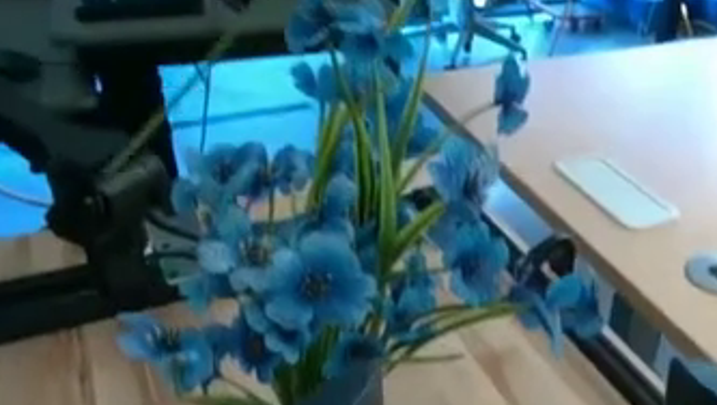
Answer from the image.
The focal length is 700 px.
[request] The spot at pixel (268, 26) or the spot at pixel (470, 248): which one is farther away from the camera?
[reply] The spot at pixel (268, 26).
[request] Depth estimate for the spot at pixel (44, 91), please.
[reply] About 100.8 centimeters.
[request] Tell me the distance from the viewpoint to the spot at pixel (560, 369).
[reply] About 60.7 centimeters.
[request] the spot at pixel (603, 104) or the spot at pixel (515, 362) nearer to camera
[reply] The spot at pixel (515, 362).
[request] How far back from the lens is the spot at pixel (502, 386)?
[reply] About 59.3 centimeters.
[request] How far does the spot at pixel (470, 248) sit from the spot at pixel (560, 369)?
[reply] About 39.3 centimeters.
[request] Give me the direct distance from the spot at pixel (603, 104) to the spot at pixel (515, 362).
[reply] About 66.8 centimeters.
